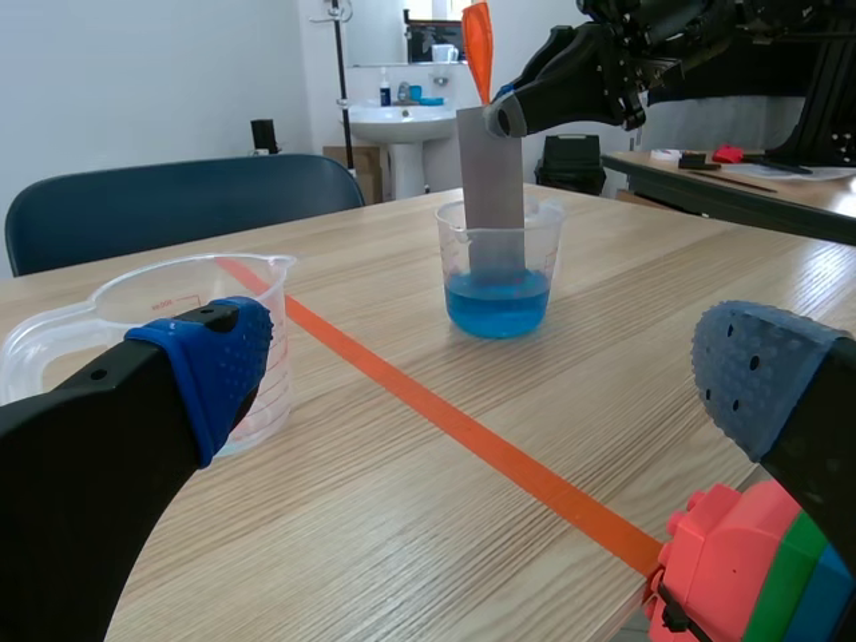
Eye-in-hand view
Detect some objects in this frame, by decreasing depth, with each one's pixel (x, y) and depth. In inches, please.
mirror: [377, 32]; 113.5 in
cardboard box: [367, 159]; 107.7 in
white sink: [403, 131]; 96.0 in
red object: [728, 154]; 40.3 in
dark blue chair: [56, 222]; 23.6 in
clear plastic beaker: [498, 281]; 14.3 in
red object: [478, 30]; 13.0 in
clear plastic measuring jug: [143, 296]; 11.1 in
orange tape strip: [635, 547]; 8.7 in
red object: [718, 559]; 6.6 in

